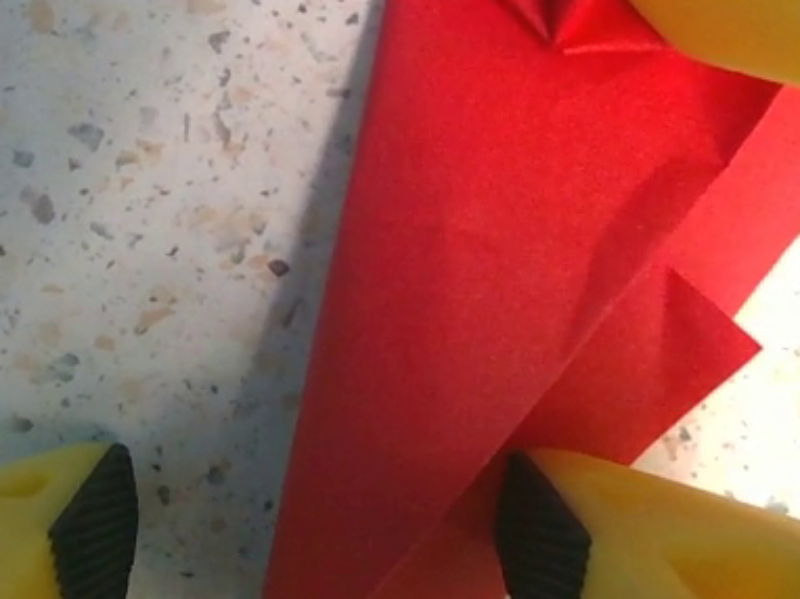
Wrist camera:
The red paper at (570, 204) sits 4.3 centimetres from the gripper's fingertips.
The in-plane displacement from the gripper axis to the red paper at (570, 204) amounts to 2.5 centimetres right and 3.4 centimetres up.
